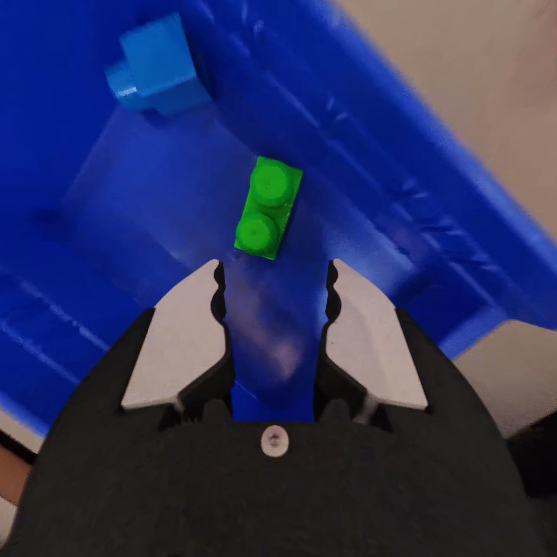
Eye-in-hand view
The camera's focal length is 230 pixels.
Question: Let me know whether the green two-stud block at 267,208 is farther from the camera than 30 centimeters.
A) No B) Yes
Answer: A

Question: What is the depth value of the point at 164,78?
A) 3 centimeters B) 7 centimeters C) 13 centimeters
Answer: C

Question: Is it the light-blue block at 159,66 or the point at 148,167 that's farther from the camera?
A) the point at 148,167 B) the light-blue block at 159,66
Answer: A

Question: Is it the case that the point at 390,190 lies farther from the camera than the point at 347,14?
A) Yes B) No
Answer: B

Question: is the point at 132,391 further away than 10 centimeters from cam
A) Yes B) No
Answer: B

